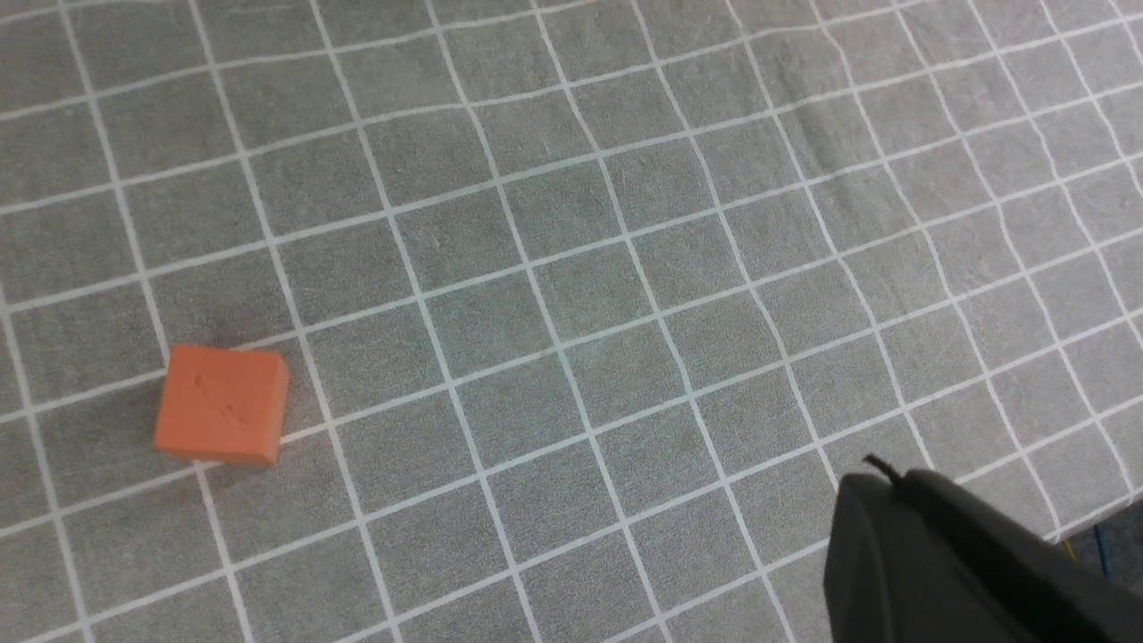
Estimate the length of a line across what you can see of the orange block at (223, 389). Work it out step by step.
Actual span ≈ 3.7 cm
Endpoints: (217, 460), (227, 350)
Apparent span = √((227 − 217)² + (460 − 350)²) = 110 px
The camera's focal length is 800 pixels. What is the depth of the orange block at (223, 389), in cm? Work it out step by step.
Distance = focal length × actual span ÷ apparent span = 800 × 3.7 ÷ 110 = 26.9 cm
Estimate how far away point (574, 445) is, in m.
0.33
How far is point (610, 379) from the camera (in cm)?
34.2
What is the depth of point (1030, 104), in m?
0.44
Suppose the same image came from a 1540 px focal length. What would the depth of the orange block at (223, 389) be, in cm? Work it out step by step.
Distance = focal length × actual span ÷ apparent span = 1540 × 3.7 ÷ 110 = 51.8 cm
